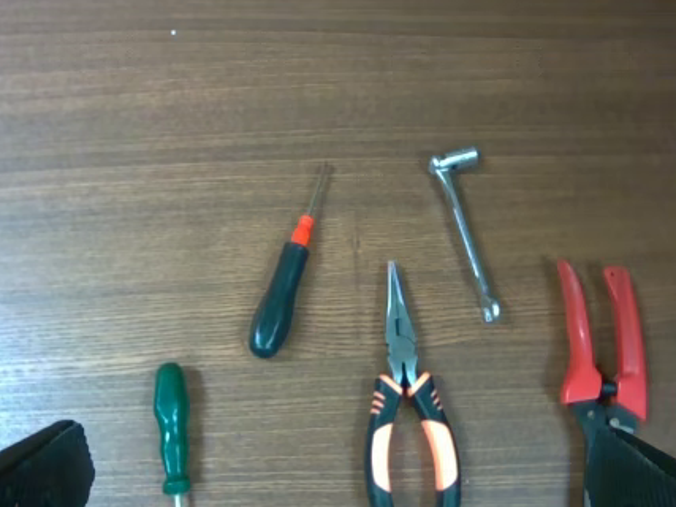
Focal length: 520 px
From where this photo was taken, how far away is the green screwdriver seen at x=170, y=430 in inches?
11.3 in

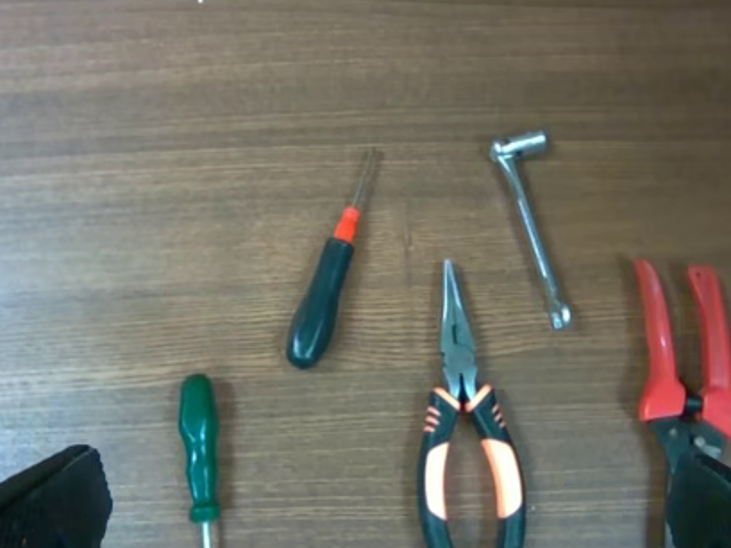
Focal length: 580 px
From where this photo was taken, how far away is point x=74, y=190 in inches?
14.3 in

